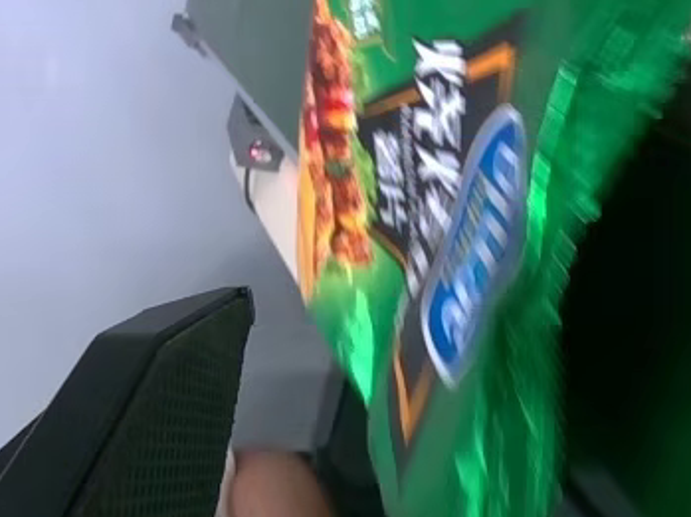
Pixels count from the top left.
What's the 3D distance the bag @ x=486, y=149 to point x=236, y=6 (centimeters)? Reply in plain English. Just about 37.2 cm.
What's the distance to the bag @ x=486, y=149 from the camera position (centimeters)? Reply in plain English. Maybe 14.3 cm.
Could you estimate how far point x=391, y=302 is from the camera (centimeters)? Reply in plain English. I'd estimate 20.3 cm.
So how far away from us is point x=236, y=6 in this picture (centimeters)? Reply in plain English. 47.8 cm.
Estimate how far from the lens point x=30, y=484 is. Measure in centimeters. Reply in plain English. Close to 6.4 cm.
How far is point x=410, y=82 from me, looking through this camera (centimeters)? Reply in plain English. 18.8 cm from the camera.
